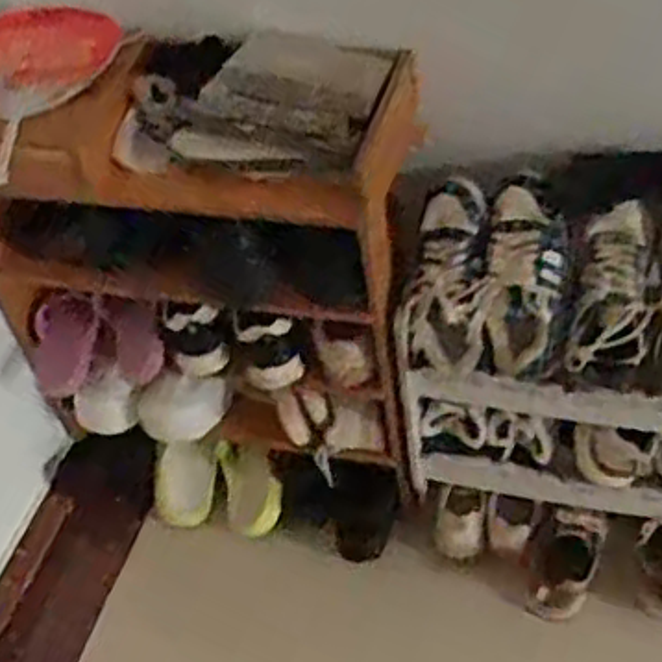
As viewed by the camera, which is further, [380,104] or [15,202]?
[15,202]

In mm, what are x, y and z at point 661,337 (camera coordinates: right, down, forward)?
(378, 7, 1180)

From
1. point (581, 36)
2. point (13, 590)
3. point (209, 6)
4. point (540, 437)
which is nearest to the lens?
point (581, 36)

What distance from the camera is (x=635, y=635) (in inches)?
57.66

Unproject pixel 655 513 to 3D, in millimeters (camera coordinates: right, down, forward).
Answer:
(432, 242, 1376)

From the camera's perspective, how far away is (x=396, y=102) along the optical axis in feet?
3.792

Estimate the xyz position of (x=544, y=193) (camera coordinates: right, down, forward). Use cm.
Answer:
(25.4, -16.4, 122.5)

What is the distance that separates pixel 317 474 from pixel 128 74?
0.651 meters

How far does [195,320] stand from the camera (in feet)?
4.533

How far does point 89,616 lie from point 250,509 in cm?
30.7

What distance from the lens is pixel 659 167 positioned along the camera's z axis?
3.904 feet

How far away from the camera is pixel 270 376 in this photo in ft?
4.642

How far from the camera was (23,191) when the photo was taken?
125.6 cm

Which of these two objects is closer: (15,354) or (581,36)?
(581,36)

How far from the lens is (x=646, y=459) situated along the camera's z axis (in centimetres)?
130.4

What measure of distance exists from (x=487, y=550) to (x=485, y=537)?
0.023 meters

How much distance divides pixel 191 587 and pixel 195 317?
0.494 m

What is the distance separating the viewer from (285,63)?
3.807ft

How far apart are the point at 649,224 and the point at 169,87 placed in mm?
589

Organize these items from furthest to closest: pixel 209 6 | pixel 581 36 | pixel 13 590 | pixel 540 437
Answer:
pixel 13 590
pixel 540 437
pixel 209 6
pixel 581 36

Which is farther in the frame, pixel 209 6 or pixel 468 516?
pixel 468 516

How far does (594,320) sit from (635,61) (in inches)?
11.75

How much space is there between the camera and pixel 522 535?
1.495 m
